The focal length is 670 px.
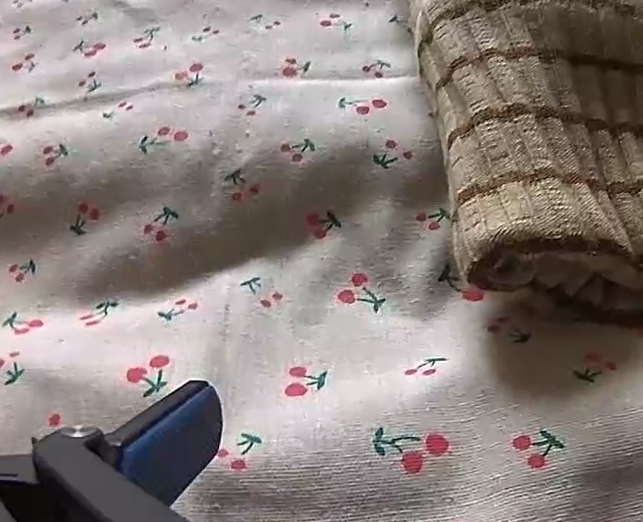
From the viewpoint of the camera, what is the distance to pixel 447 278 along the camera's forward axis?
22.0cm

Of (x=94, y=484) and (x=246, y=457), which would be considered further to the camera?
(x=246, y=457)

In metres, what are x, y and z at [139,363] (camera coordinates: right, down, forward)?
(-0.054, 0.030, 0.189)

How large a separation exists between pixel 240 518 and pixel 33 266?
0.133 meters

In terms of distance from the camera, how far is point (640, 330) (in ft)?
0.612

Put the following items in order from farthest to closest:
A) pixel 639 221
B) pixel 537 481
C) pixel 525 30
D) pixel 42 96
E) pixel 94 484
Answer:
pixel 42 96, pixel 525 30, pixel 639 221, pixel 537 481, pixel 94 484

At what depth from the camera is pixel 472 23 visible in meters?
0.224

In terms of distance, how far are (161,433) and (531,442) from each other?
0.094 meters

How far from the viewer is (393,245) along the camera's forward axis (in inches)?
9.05

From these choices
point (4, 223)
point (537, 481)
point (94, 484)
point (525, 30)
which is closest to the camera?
point (94, 484)

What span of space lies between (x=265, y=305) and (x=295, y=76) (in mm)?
110

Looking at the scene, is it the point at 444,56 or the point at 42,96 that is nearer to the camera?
the point at 444,56

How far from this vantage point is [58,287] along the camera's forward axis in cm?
23.0

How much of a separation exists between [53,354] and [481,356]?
12.9 cm

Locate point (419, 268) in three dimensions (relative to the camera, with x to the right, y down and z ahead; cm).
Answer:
(3.3, 0.3, 22.4)

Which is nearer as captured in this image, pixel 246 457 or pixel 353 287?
pixel 246 457

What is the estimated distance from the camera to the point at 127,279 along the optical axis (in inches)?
8.98

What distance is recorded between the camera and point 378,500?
0.514 ft

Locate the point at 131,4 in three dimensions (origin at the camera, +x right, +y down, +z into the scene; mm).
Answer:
(-102, -130, 318)

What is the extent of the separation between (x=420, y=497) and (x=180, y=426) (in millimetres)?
65

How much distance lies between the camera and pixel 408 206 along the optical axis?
0.236 metres

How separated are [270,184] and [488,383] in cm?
10.8

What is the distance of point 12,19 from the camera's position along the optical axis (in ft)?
1.066
